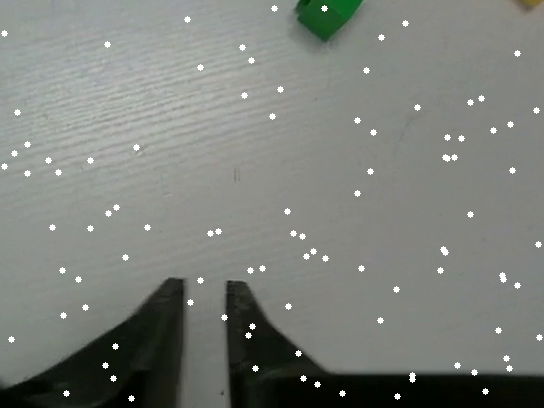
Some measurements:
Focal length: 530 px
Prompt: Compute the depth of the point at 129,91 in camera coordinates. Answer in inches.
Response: 10.2

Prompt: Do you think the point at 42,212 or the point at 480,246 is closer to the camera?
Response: point at 42,212

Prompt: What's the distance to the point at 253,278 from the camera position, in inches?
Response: 10.7

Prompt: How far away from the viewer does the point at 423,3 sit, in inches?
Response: 11.8

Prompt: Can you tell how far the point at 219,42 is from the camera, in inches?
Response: 10.6

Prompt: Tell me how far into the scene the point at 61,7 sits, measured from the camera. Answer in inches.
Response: 9.9

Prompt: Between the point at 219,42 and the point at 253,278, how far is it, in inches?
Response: 4.7

